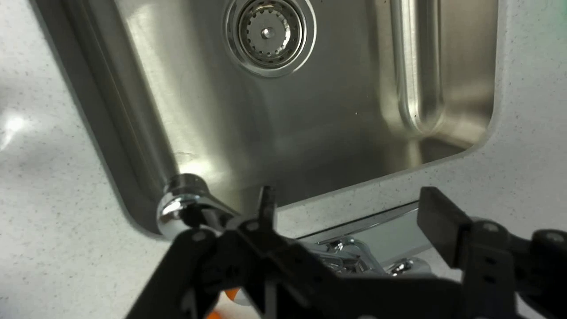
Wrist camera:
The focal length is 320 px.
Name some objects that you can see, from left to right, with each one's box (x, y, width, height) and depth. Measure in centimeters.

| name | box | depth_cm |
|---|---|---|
| stainless steel sink | [33, 0, 464, 233] | 44.8 |
| metal sink strainer | [225, 0, 91, 77] | 42.7 |

